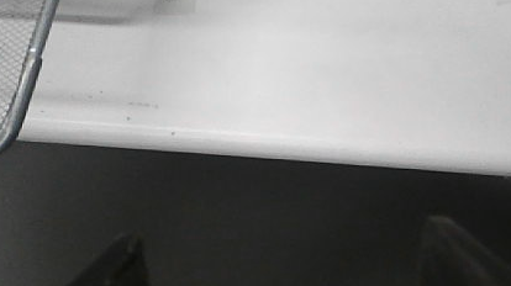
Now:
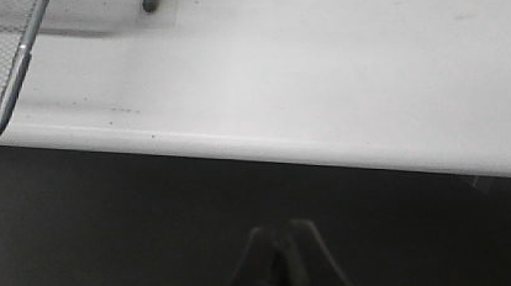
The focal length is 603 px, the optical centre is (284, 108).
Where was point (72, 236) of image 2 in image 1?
[90, 210]
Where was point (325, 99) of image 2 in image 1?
[357, 93]
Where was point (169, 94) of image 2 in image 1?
[190, 87]
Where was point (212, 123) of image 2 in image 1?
[237, 120]
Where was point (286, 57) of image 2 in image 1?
[315, 46]
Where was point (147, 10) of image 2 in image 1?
out of view
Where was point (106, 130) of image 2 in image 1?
[124, 126]
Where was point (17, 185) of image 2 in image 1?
[35, 159]
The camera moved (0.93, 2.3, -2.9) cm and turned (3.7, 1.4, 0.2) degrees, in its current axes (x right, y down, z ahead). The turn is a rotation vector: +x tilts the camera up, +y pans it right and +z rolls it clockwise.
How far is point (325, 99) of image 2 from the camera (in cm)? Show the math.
In image 1: (357, 93)
Lens distortion: small
Corrected for the turn = (357, 93) rotated by (-3.7, -1.4, -0.2) degrees = (342, 132)
Parallax in y = 132 - 99 = 33 px
Pixels from centre = 132 - 108 = 24 px
Depth = (focal length * move down - pixels from centre * move ahead) / parallax = (603 * 2.3 - 24 * (-2.9)) / 33 = (1386.9 - (-69.6)) / 33 = 1456.5 / 33 = 44.1 cm
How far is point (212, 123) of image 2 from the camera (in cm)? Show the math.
In image 1: (237, 120)
Lens distortion: small
Corrected for the turn = (237, 120) rotated by (-3.7, -1.4, -0.2) degrees = (222, 159)
Parallax in y = 159 - 123 = 36 px
Pixels from centre = 159 - 108 = 51 px
Depth = (focal length * move down - pixels from centre * move ahead) / parallax = (603 * 2.3 - 51 * (-2.9)) / 36 = (1386.9 - (-147.9)) / 36 = 1534.8 / 36 = 42.6 cm
